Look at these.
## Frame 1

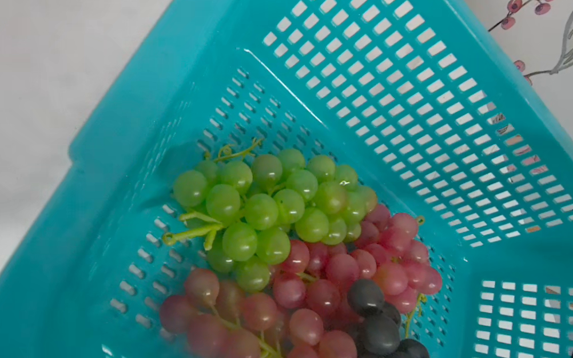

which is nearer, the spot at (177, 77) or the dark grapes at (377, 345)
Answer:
spot at (177, 77)
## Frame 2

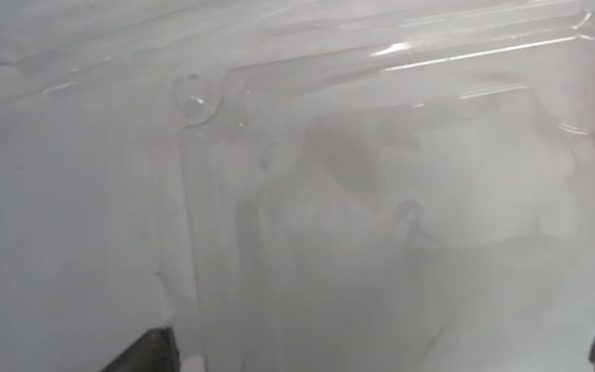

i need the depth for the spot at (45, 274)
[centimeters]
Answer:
11.8
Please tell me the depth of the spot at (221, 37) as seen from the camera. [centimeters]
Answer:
12.2
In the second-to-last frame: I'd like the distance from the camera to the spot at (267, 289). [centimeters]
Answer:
20.2
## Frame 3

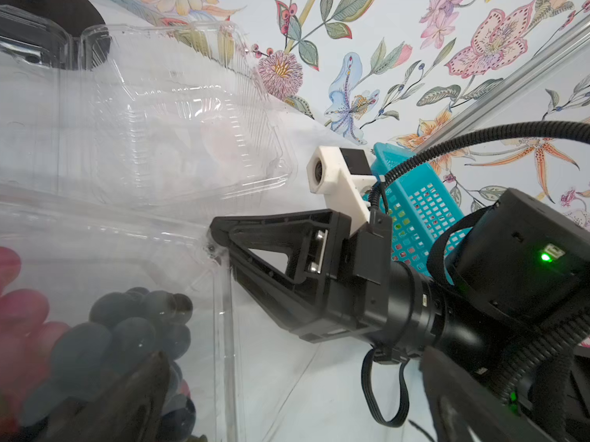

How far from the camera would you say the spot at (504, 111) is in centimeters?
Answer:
60.8
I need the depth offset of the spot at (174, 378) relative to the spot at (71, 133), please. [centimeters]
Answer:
-8.5
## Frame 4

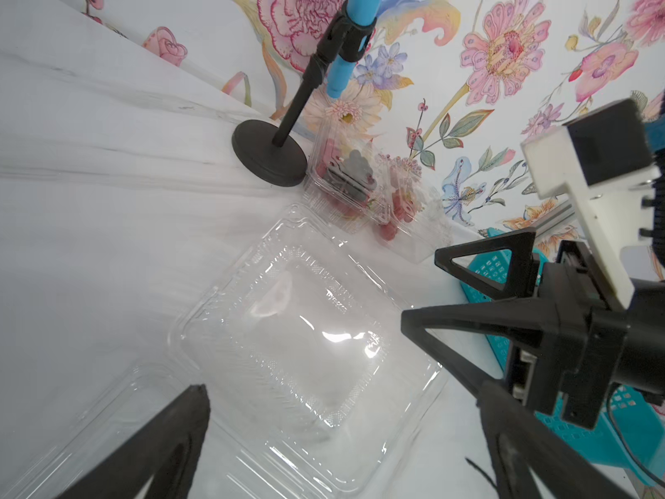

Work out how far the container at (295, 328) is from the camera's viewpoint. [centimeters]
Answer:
28.2
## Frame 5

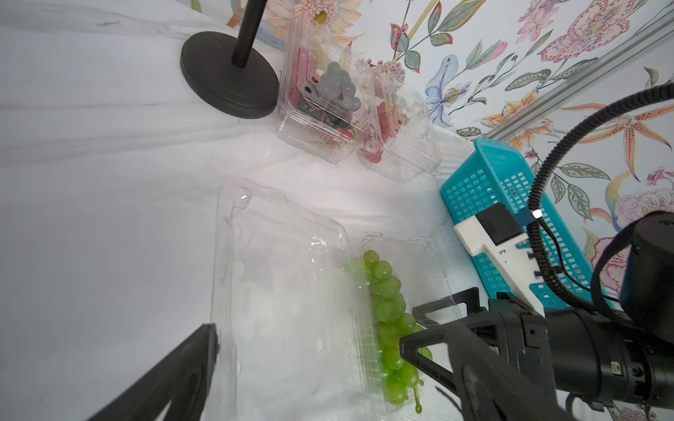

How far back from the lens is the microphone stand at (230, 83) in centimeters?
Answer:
26.2
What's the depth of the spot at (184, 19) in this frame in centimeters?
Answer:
28.7
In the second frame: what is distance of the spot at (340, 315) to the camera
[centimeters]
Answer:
12.5
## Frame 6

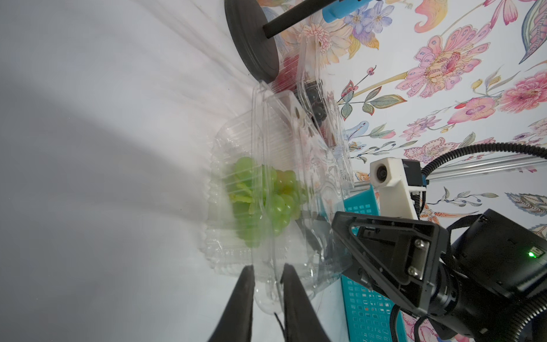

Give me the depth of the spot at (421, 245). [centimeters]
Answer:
15.1
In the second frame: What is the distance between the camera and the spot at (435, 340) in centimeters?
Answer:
12.7
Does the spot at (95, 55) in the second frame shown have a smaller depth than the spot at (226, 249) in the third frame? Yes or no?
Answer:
Yes.
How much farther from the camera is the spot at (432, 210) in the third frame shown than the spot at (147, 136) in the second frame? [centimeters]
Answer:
38.9
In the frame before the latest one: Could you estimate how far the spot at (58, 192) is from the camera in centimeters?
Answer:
16.1
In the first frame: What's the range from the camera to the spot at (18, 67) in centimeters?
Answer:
17.2
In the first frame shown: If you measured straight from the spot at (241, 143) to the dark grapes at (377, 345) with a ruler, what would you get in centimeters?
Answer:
12.7
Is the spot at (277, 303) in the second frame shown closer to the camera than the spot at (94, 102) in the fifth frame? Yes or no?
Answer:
Yes.
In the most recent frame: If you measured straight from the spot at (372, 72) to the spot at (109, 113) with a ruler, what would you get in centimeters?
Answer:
47.3
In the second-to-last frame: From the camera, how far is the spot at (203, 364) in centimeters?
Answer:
8.6
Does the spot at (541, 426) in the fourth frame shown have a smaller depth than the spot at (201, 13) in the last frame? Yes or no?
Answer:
Yes.
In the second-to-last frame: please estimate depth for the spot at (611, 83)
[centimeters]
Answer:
55.6
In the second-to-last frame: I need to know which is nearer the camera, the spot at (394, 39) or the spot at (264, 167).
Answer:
spot at (264, 167)
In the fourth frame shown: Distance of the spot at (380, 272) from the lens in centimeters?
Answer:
41.4
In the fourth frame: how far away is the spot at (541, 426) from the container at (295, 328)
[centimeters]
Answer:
23.2
